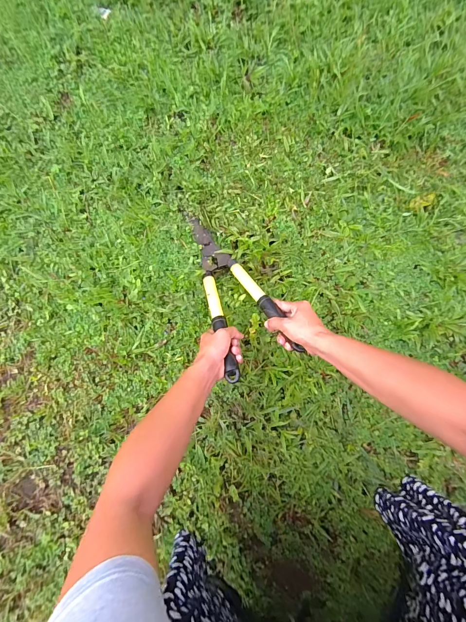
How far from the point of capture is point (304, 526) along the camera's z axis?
0.57 metres

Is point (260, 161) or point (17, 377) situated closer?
point (17, 377)

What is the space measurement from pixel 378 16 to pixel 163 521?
1450 mm

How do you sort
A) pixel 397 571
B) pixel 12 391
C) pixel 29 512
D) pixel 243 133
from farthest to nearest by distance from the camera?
pixel 243 133
pixel 12 391
pixel 29 512
pixel 397 571

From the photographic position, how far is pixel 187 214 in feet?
2.48

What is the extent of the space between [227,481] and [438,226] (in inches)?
28.95

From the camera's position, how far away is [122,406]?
0.65m

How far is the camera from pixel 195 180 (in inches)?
30.93

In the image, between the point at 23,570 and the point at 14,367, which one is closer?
the point at 23,570

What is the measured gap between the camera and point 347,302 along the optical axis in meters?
0.67

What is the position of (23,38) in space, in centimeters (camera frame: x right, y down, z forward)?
(-61.7, -80.1, 90.7)

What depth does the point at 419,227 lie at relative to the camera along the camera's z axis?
0.72m

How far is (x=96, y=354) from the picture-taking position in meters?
0.68

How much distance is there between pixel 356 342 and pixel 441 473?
13.58 inches

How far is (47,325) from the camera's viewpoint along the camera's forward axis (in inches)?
27.34

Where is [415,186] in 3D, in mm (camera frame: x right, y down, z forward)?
(447, -305, 755)

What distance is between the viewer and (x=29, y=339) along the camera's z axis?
27.16 inches

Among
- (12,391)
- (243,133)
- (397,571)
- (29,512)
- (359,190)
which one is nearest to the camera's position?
(397,571)

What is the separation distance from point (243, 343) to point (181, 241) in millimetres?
293

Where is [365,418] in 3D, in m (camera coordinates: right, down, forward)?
(0.264, 0.215, 0.618)

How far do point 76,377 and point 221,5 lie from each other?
1.16m

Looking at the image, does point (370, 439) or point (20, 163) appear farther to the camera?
point (20, 163)

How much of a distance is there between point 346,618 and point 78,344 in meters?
0.72
